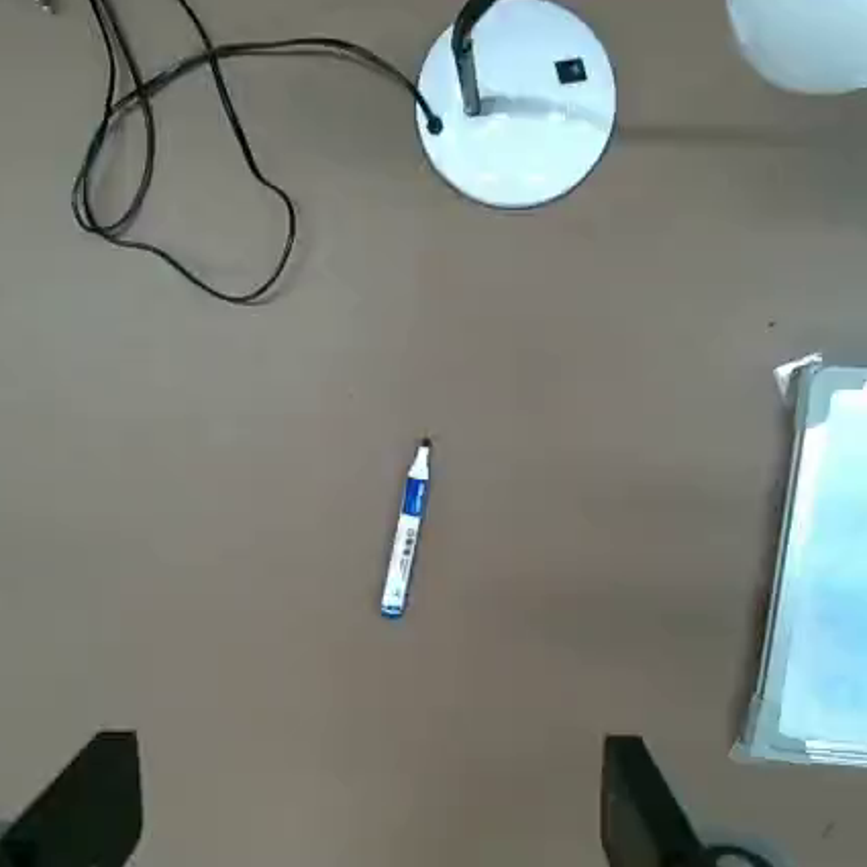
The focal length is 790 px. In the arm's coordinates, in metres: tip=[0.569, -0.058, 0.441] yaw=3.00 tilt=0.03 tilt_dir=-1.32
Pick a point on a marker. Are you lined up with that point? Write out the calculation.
Marker: pixel (404, 529)
Spot straight below the gripper: (424, 503)
Error right in the image ≈ -0.014 m
Error up in the image ≈ -0.018 m
Image right, in the arm's axes = (cos(yaw), sin(yaw)) = (cos(3.00), sin(3.00)) = (-0.990, 0.141)
Image up, in the arm's axes = (-sin(yaw), cos(yaw)) = (-0.141, -0.990)
Move = error right × image right + error up × image up = -0.014 × (-0.990, 0.141) + (-0.018) × (-0.141, -0.990) = (0.016, 0.016) m
New position = tip + move = (0.569, -0.058) + (0.016, 0.016) = (0.585, -0.042) m
Length of the move = √(0.016² + 0.016²) = 0.023 m
Lined up (within 0.02 m)? 0.023 ≥ 0.02, so no
